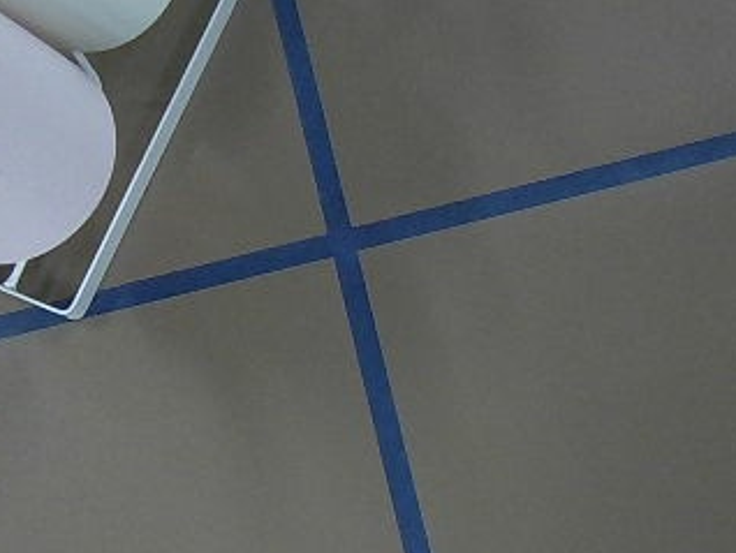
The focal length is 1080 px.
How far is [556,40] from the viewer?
0.446 metres

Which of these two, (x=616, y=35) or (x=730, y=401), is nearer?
(x=730, y=401)

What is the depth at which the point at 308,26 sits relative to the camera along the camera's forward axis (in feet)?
1.491

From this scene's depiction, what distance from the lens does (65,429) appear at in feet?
1.401

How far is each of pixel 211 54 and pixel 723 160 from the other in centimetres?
21.3

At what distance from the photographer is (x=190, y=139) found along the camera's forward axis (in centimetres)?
44.8

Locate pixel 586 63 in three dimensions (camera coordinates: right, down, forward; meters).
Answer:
(0.089, -0.087, 0.443)

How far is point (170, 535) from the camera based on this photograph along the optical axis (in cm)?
41.6

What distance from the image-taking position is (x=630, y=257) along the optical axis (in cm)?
42.6

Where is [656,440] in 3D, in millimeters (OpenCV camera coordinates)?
(111, 63, 411)

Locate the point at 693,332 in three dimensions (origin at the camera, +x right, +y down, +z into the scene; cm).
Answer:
(12.7, 2.2, 41.9)

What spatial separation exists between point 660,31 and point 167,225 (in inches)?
8.50

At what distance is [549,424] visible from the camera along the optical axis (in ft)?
1.362

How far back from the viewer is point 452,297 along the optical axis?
0.428 meters

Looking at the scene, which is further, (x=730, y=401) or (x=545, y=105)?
(x=545, y=105)

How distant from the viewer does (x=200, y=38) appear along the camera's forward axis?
0.446 meters

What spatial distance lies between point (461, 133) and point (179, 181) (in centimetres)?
11.7

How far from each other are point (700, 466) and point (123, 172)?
257 mm

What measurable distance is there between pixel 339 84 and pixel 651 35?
0.129 m

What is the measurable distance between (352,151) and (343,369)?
89 millimetres

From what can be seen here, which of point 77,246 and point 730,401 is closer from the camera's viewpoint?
point 730,401
